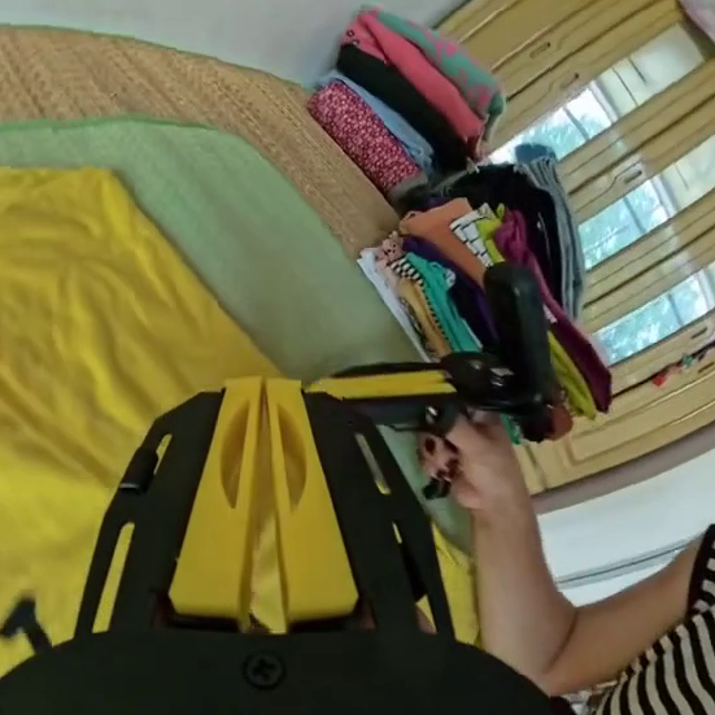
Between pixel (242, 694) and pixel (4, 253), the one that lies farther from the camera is pixel (4, 253).
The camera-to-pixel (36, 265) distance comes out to 14.8 centimeters.
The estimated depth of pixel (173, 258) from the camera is 23.1 centimeters.
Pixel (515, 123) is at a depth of 91.5 centimeters.
